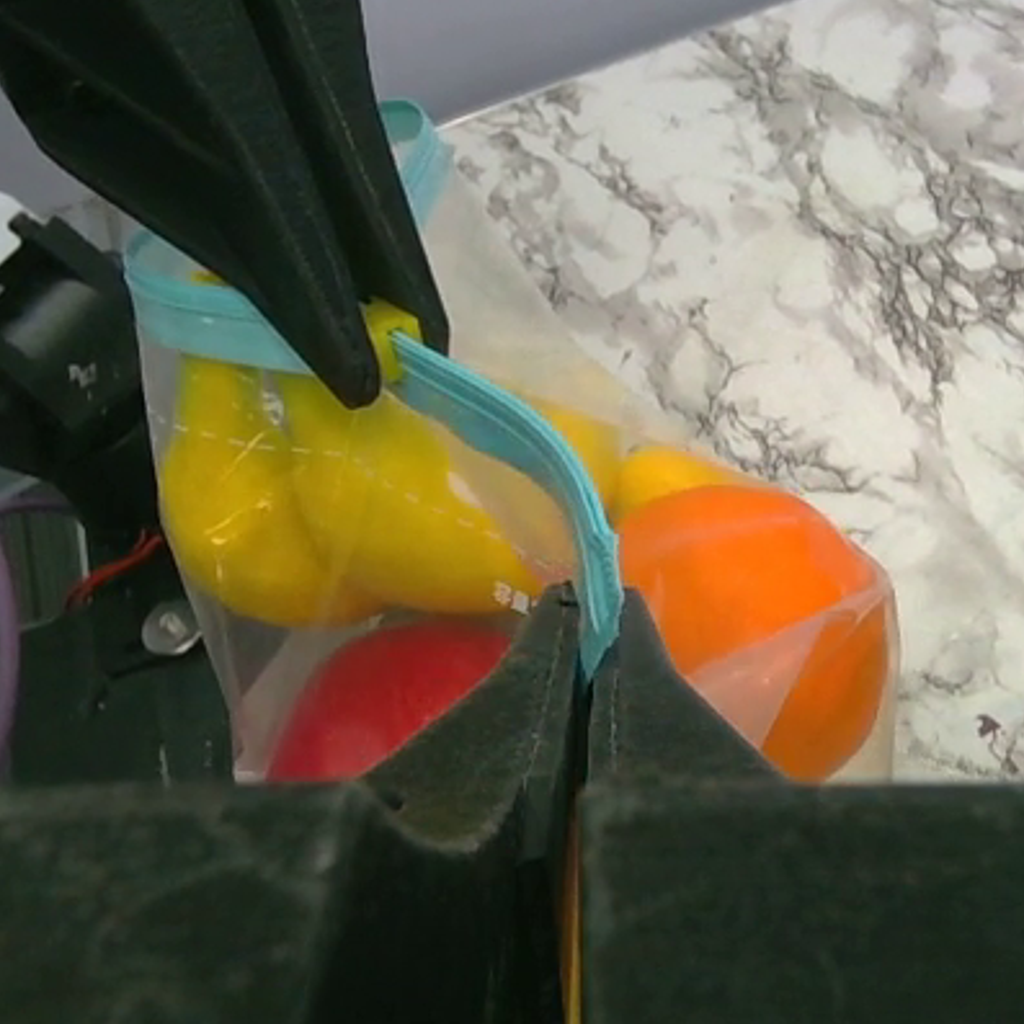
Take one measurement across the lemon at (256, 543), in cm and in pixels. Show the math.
True span ≈ 4.8 cm
Edges: (178, 398), (300, 625)
Span in pixels = √((300 − 178)² + (625 − 398)²) = 258 px
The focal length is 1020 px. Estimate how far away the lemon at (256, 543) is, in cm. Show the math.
Depth = focal length × true span ÷ span in pixels = 1020 × 4.8 ÷ 258 = 19.0 cm
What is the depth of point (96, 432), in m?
0.415
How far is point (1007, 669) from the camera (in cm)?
39.5
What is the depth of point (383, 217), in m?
0.151
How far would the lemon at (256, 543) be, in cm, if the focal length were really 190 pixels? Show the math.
Depth = focal length × true span ÷ span in pixels = 190 × 4.8 ÷ 258 = 3.5 cm
